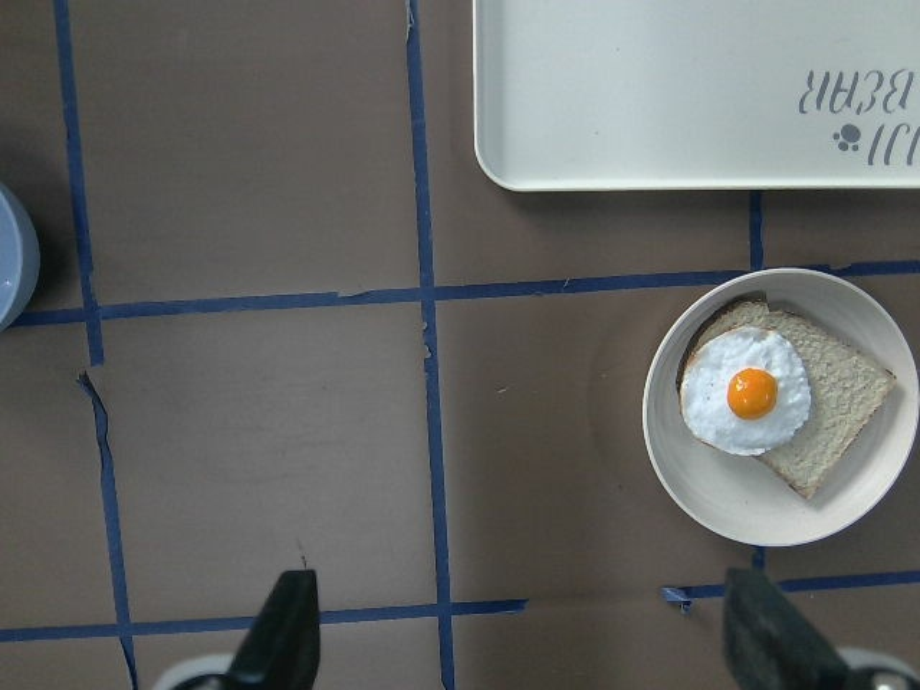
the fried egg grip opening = 9.0cm
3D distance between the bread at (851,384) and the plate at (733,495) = 11.4cm
